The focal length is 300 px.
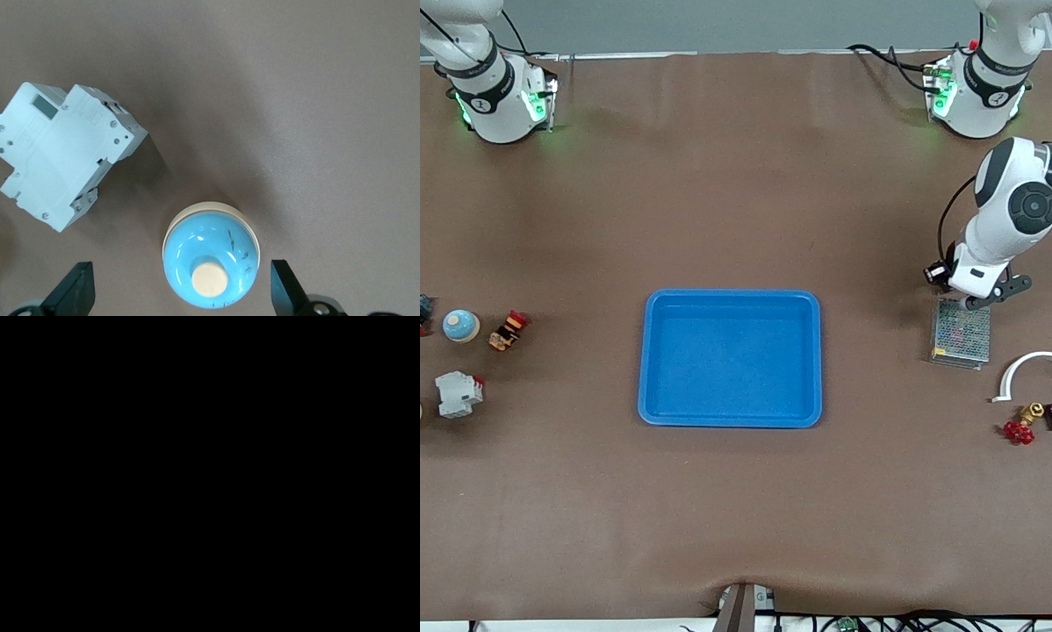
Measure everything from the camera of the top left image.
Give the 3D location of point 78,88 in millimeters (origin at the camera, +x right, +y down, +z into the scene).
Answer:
(-70, -37, 158)

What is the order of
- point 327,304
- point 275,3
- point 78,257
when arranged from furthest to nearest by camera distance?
point 78,257 > point 275,3 > point 327,304

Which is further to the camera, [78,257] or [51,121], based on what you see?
[78,257]

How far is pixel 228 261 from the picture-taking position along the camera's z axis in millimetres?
167

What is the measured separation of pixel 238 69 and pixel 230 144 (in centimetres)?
4.7

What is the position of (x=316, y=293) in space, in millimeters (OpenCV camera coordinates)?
(73, 93, 208)

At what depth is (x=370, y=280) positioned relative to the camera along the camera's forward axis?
0.675 feet

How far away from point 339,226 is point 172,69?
0.491 ft

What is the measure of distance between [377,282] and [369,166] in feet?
0.264

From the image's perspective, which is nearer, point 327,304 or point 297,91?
point 327,304

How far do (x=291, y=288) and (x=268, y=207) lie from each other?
8.3 cm

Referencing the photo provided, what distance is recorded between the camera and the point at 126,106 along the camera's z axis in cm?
19.3

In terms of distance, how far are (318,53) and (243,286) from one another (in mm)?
147

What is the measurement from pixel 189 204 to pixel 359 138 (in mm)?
118

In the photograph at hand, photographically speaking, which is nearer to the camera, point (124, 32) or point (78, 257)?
point (124, 32)

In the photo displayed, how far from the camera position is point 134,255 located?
0.680ft

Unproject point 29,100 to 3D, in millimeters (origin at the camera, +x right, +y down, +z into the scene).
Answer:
(-99, -32, 160)

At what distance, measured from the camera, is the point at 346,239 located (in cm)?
20.2

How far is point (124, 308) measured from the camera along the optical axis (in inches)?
8.38

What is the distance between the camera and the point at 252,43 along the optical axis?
0.186m

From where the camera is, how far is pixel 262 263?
0.206m

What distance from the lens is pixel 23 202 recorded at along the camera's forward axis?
0.168 m

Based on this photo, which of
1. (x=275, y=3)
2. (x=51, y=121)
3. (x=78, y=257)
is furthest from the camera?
(x=78, y=257)
